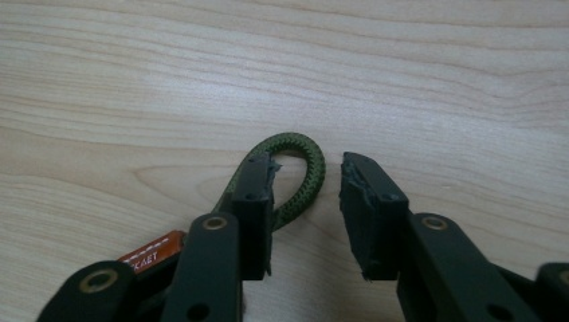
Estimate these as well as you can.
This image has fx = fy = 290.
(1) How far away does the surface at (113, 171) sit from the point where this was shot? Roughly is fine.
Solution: About 132 mm
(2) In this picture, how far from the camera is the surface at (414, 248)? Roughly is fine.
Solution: About 65 mm
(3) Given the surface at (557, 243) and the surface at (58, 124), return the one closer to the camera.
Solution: The surface at (557, 243)
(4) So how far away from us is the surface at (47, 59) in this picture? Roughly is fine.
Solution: About 144 mm
